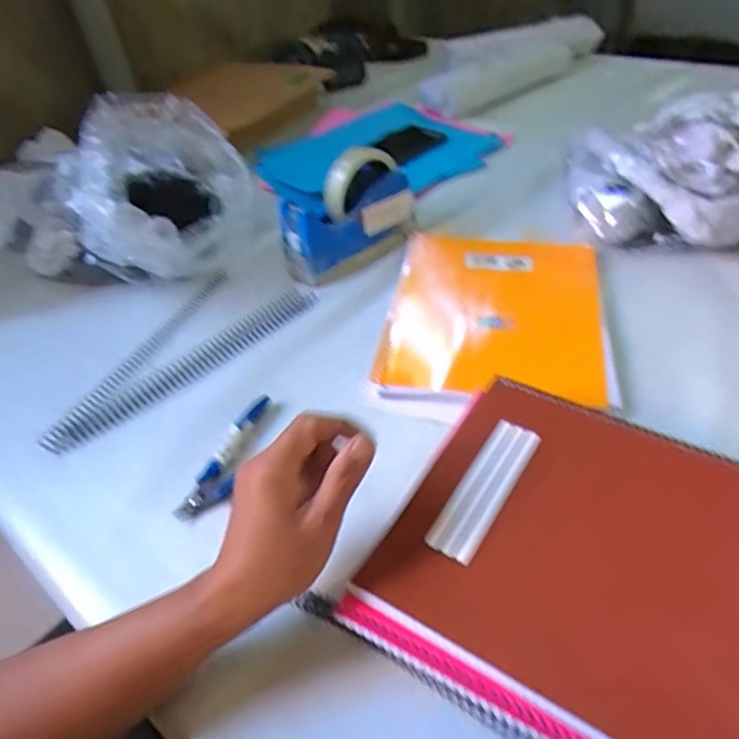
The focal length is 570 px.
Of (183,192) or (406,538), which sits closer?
(406,538)

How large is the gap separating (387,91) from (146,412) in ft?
2.768

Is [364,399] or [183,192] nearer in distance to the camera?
[364,399]

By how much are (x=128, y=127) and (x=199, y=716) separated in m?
0.550

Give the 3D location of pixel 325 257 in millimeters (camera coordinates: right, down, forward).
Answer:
(-49, -126, 645)

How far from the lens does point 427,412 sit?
1.582ft

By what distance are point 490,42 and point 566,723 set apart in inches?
43.96

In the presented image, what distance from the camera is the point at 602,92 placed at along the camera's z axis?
1.007 m

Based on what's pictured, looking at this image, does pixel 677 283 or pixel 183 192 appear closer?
pixel 677 283

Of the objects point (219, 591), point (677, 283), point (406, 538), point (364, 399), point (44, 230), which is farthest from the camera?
point (44, 230)

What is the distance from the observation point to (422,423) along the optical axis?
0.481 m

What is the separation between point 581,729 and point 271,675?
6.81 inches

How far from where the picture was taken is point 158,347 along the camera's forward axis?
1.909 feet

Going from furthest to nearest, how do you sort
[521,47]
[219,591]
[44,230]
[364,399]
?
[521,47] > [44,230] > [364,399] > [219,591]

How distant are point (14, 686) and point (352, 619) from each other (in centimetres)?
17.8

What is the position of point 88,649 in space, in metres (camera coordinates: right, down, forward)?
(-0.151, 0.150, 0.308)

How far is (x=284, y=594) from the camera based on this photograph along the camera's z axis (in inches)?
12.27

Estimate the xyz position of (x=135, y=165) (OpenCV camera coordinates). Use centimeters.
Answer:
(-26.7, -23.3, 65.5)

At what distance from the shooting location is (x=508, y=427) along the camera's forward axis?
40.1 cm

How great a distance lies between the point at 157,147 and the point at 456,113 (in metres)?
0.534

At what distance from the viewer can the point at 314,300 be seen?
607 mm

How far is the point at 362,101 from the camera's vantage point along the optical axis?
108.3 cm

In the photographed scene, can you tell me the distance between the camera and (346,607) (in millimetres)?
326
